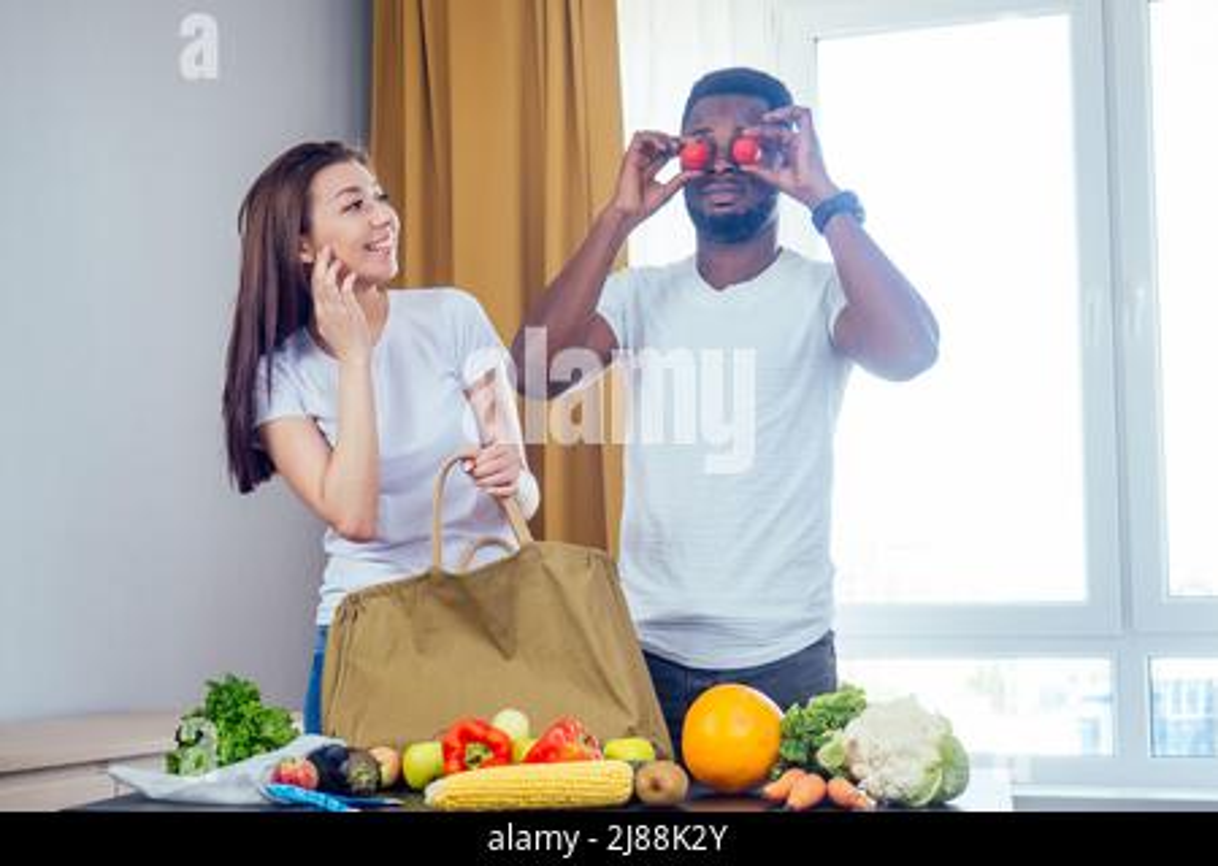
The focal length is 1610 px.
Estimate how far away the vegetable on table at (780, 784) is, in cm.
131.0
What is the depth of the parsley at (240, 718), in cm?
148.8
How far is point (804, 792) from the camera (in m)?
1.289
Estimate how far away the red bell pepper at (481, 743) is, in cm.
138.3
